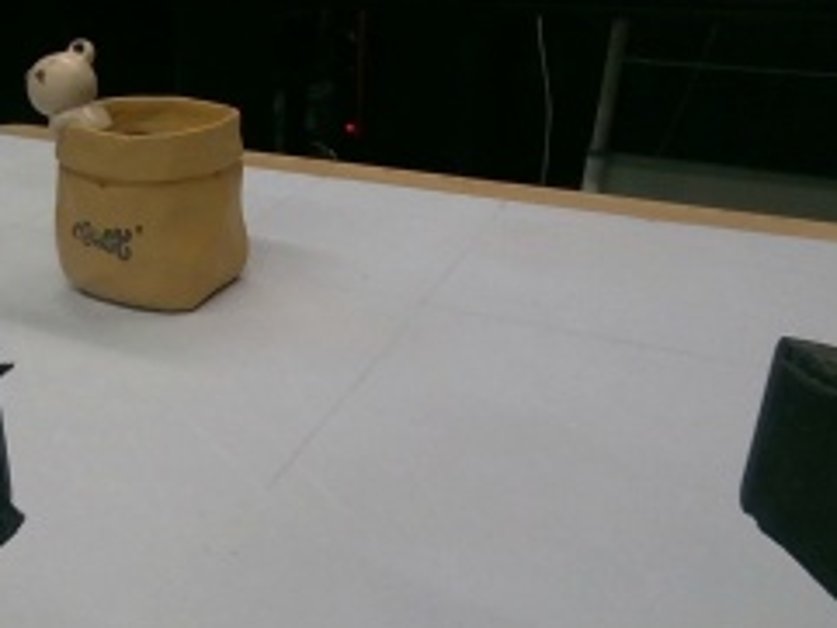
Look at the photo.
Which way, left or right, is the correct direction to pan the camera to centre the small tan pot at pixel (151, 223)?
left

Does the left side of the frame lie nearer to the small tan pot at pixel (151, 223) than the right side does?
yes

